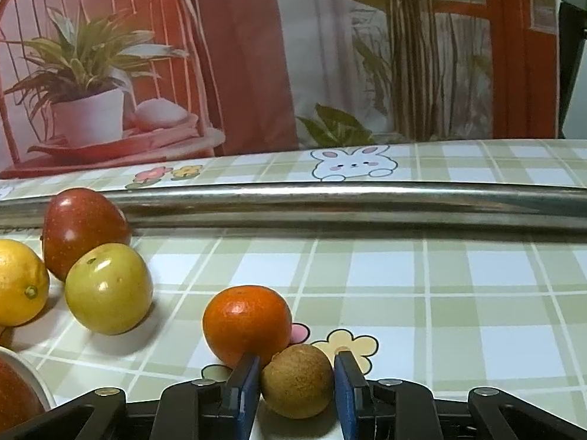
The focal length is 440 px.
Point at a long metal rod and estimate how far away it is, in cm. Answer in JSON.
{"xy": [456, 207], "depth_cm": 24.4}
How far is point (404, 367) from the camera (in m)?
0.18
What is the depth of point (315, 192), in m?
0.27
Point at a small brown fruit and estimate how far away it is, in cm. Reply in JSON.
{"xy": [299, 376], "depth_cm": 14.0}
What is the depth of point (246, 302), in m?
0.18
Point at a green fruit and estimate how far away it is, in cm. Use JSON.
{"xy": [109, 288], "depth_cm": 20.2}
